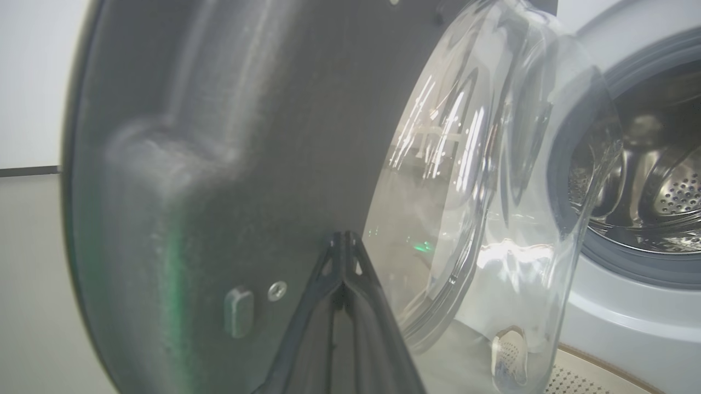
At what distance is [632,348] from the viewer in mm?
408

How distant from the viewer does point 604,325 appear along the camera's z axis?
43.2 cm
